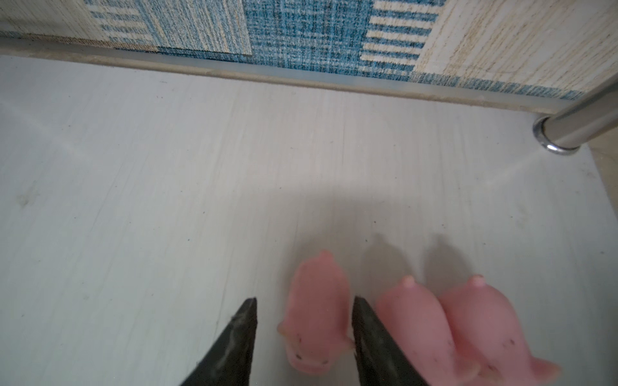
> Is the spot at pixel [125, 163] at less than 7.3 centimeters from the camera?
no
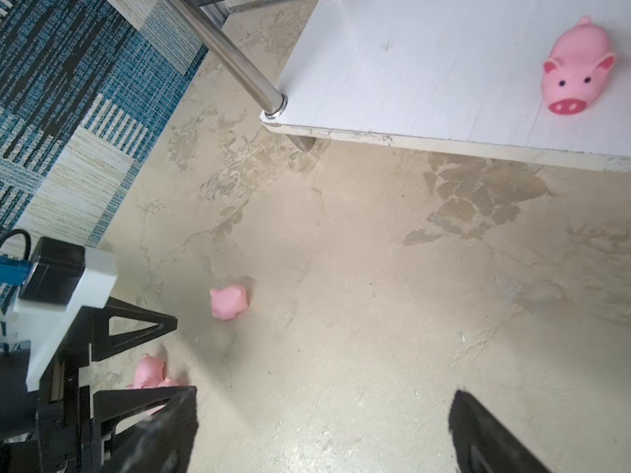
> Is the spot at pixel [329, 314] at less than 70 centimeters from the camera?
yes
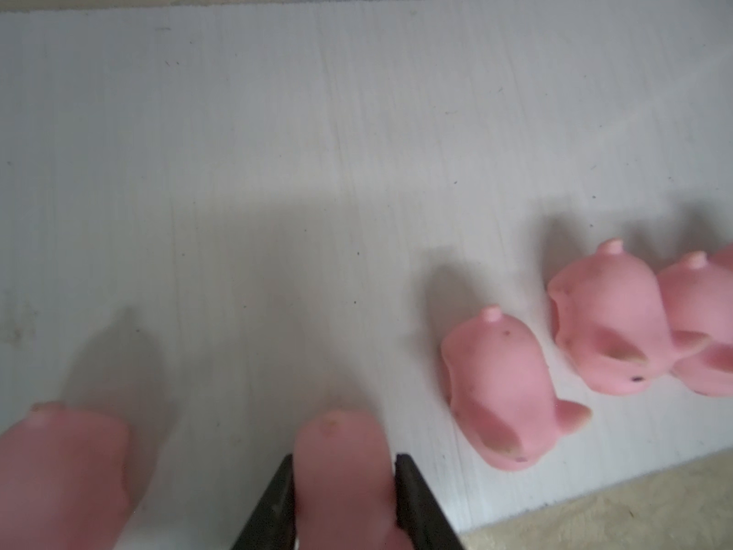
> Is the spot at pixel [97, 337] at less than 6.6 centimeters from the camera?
no
